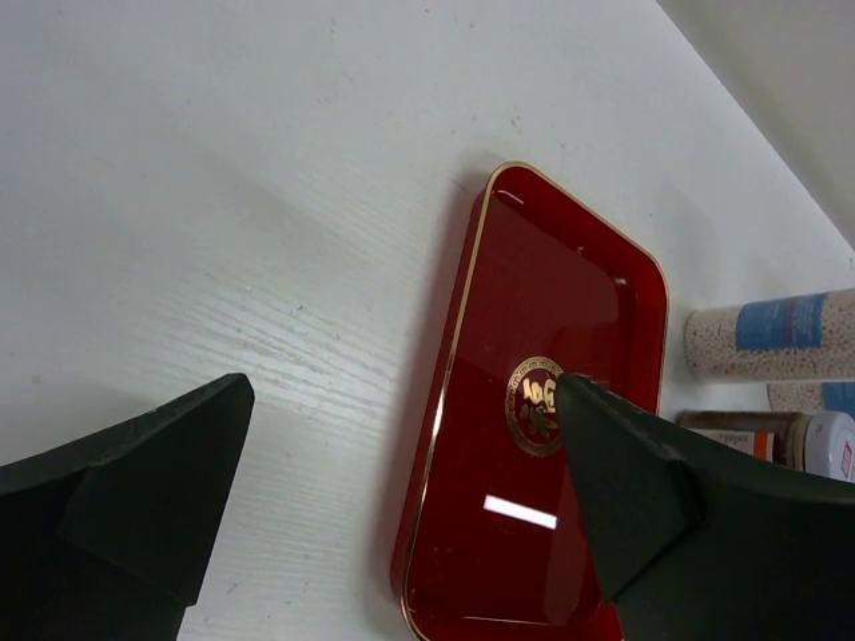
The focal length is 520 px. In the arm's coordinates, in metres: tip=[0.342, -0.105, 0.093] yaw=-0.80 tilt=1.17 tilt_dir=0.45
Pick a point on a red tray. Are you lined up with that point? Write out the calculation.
Red tray: pixel (556, 294)
Going straight down, the gripper lands at: (291, 398)
Offset right in the image ≈ 0.160 m
Offset up in the image ≈ 0.065 m
Image right, in the arm's axes = (cos(yaw), sin(yaw)) = (cos(-0.80), sin(-0.80)) = (0.697, -0.717)
Image up, in the arm's axes = (-sin(yaw), cos(yaw)) = (0.717, 0.697)
Move = offset right * image right + offset up * image up = 0.160 * (0.697, -0.717) + 0.065 * (0.717, 0.697) = (0.158, -0.069) m
Target = tip + move = (0.342, -0.105) + (0.158, -0.069) = (0.500, -0.174) m
Length of the move = sqrt(0.158^2 + (-0.069)^2) = 0.172 m
Lined up (within 0.02 m)? 0.172 >= 0.02, so no
